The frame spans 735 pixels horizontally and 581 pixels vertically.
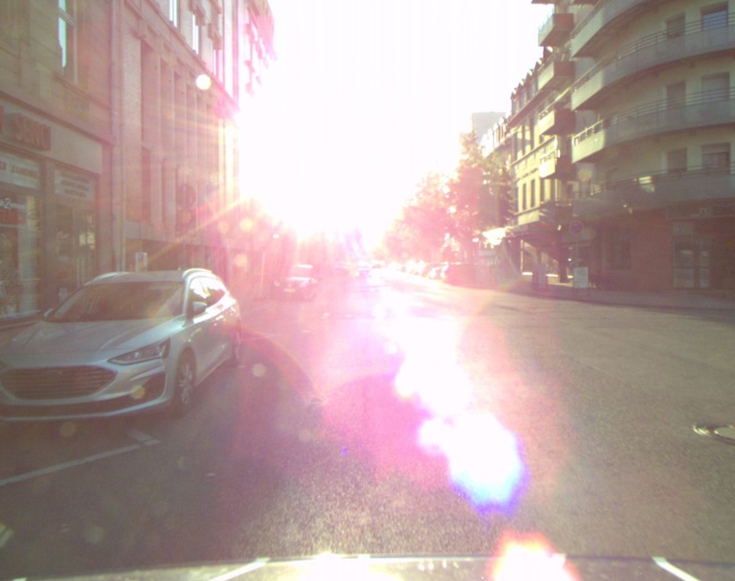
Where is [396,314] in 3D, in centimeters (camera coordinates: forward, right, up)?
(1724, 85, -68)

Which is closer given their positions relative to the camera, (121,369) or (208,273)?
(121,369)

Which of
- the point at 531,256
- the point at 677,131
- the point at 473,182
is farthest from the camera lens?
the point at 531,256

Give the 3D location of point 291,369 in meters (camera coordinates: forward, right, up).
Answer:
(8.84, -1.16, -1.19)

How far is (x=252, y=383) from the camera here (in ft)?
26.0

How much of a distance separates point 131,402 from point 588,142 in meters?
27.9

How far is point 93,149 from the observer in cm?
1305

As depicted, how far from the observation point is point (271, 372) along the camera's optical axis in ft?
28.6

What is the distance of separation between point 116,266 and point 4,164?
4693 millimetres

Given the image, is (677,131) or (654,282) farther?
(654,282)

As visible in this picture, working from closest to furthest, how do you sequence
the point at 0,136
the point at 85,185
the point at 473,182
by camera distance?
the point at 0,136 < the point at 85,185 < the point at 473,182

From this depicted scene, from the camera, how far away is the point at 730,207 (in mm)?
22171

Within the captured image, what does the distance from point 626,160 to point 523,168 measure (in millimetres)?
19011

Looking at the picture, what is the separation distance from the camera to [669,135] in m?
24.1

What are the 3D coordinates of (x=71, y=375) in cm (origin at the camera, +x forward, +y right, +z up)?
(494, -253, -72)

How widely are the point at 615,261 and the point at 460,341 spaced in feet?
70.4

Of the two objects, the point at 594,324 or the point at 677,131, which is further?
the point at 677,131

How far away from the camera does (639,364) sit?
8.77m

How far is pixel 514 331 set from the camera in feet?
40.5

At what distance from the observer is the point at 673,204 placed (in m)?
23.7

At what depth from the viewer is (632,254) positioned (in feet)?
88.7

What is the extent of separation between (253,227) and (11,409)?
1144 inches

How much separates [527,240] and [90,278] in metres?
37.0
